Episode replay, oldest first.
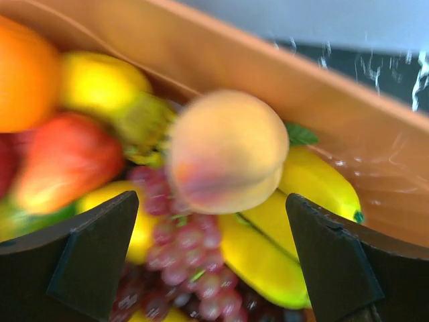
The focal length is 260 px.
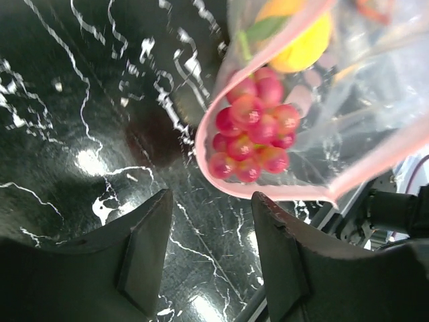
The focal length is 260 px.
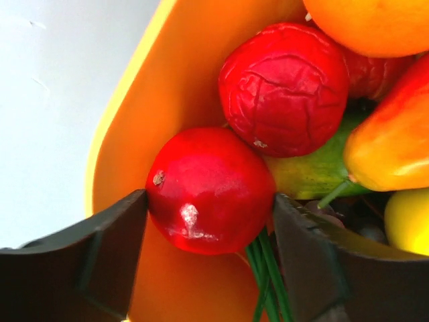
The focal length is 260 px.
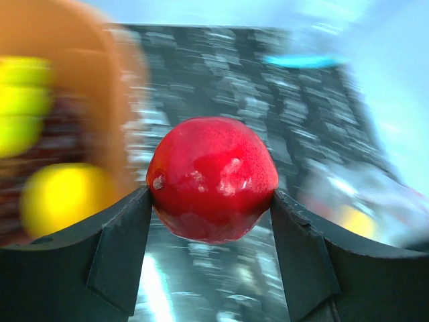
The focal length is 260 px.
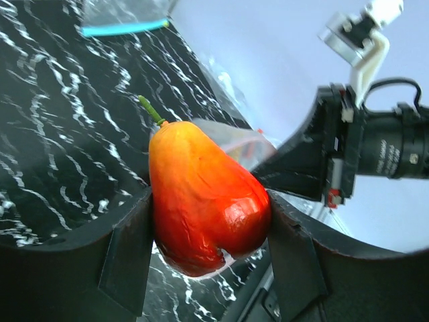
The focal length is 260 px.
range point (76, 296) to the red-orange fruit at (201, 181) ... 6.7 centimetres
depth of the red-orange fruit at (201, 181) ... 11.9 centimetres
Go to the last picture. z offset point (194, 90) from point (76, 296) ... 61.3 centimetres
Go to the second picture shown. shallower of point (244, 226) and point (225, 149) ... Point (225, 149)
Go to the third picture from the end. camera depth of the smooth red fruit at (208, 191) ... 12.0 centimetres
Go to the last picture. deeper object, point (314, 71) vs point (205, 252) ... Point (314, 71)
